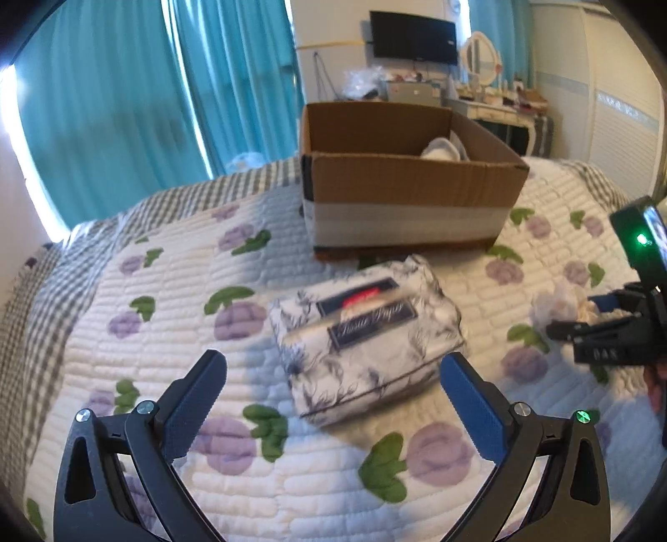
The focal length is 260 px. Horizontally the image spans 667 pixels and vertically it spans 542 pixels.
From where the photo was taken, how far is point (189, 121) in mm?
1499

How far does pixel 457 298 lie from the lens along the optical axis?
21.6 centimetres

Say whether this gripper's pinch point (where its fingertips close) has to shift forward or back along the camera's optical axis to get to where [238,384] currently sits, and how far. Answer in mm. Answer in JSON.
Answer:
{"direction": "forward", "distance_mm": 44}

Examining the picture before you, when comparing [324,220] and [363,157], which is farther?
[324,220]

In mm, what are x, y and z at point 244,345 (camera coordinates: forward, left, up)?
(197, 70, -53)

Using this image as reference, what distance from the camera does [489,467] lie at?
108 mm

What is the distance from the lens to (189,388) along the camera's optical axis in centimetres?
7.5

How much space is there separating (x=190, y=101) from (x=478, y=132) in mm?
2100

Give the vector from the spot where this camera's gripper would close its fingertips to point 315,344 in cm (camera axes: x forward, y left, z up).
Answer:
(0.7, 0.8, 0.0)

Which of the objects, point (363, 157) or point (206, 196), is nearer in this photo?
point (363, 157)

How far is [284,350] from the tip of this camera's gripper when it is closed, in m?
0.03

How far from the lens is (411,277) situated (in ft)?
0.53

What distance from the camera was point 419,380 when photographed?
0.13m

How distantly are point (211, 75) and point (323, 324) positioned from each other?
86.87 inches

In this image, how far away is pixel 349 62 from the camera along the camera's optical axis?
1403 mm

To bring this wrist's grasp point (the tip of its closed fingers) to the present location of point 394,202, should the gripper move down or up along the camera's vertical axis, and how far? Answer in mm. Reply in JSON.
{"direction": "up", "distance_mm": 97}

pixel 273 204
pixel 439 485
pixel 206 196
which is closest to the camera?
pixel 439 485

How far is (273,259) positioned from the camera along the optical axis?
25.8 centimetres

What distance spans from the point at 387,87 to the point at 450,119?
1.43 meters

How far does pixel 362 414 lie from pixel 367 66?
2.13 meters

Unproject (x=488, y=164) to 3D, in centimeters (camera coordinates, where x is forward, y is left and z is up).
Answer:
(17.0, -13.2, 9.7)

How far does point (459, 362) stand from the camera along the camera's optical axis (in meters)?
0.09

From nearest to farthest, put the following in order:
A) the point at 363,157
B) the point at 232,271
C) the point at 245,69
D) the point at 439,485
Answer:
the point at 439,485 → the point at 363,157 → the point at 232,271 → the point at 245,69

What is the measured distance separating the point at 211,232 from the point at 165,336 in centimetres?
15.4

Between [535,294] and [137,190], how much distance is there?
1.54 metres

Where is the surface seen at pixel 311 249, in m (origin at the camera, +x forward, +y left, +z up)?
(0.264, 0.020, 0.032)
